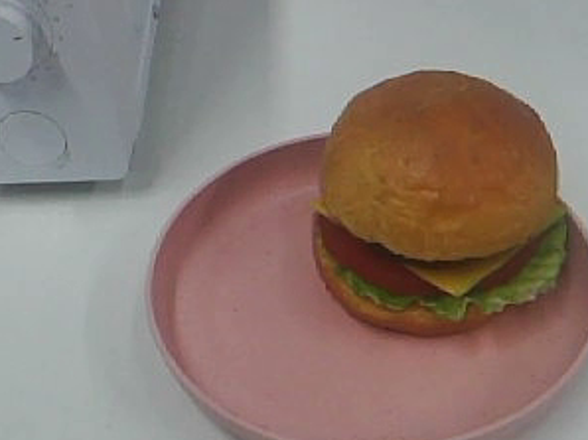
If the arm must stay on the far side of the round brown bun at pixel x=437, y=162 from the round button at pixel x=30, y=137, which side of the round brown bun should it be on, left or right?
right
Someone sharing the camera's viewpoint is told to glance toward the round brown bun. With 12 o'clock straight ahead, should they glance nearer 3 o'clock or 9 o'clock?
3 o'clock
If told to leave out the wider object, which of the round brown bun or the round button at pixel x=30, y=137 would you keep?
the round button
If y counts upward from the bottom of the image, does min(y of the burger, y of the round button at pixel x=30, y=137) equal the y of the burger?
yes
With the burger in the right hand and the round button at pixel x=30, y=137 in the left, each pinched across its width, which hand has the larger gap between its fingers, right arm or left arm?
right arm
In the camera's image, would moving the round button at pixel x=30, y=137 straight to the left head it toward the burger?
no
